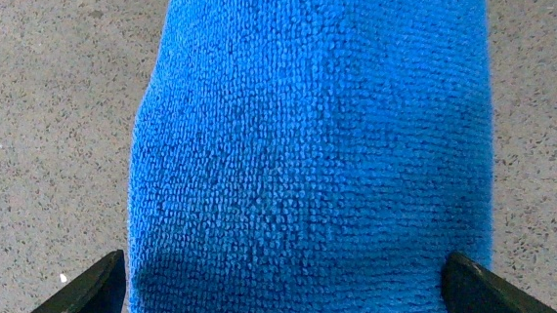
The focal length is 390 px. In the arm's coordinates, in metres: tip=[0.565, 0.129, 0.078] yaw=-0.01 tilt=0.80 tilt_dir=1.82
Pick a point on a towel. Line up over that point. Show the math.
Towel: pixel (313, 170)
Where the gripper would land: (278, 267)
Gap right in the image: about 0.011 m
Gap up in the image: about 0.021 m
Image right, in the arm's axes = (cos(yaw), sin(yaw)) = (cos(-0.01), sin(-0.01)) = (1.000, -0.010)
Image up, in the arm's axes = (-sin(yaw), cos(yaw)) = (0.010, 1.000)
Move = gap right * image right + gap up * image up = 0.011 * (1.000, -0.010) + 0.021 * (0.010, 1.000) = (0.011, 0.021) m
New position = tip + move = (0.565, 0.129) + (0.011, 0.021) = (0.576, 0.150) m
Length of the move = sqrt(0.011^2 + 0.021^2) = 0.024 m
Lined up before the move (within 0.02 m)? 0.024 >= 0.02, so no
